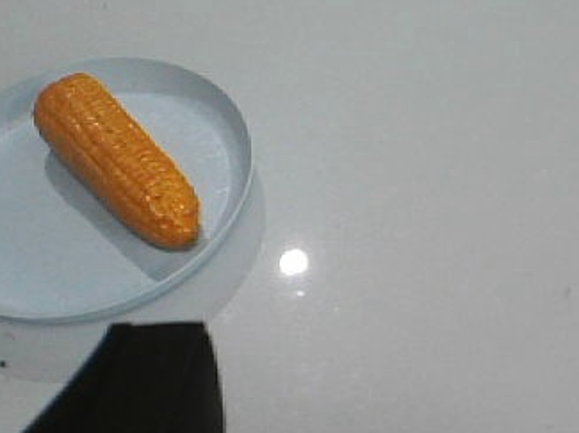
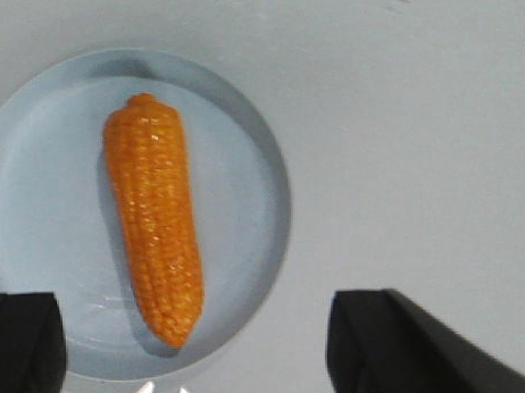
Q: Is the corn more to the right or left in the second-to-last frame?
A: Left
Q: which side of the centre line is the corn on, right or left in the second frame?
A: Left
